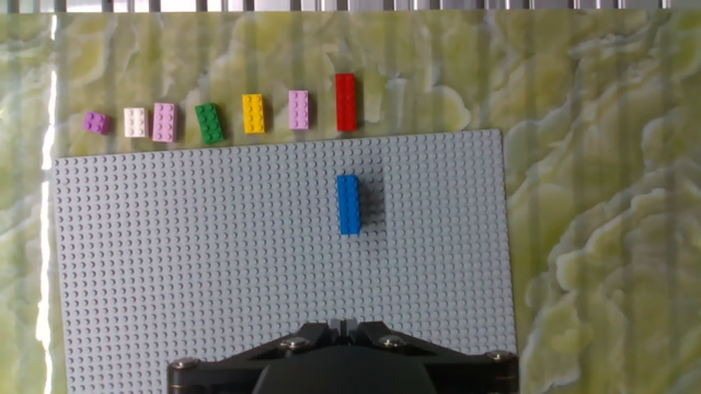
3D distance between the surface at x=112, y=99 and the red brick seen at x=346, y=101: 19.6 centimetres.
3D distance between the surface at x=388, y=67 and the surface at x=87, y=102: 25.4 centimetres.
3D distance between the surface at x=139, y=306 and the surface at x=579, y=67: 42.3 centimetres.
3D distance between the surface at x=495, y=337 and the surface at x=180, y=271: 27.1 centimetres.
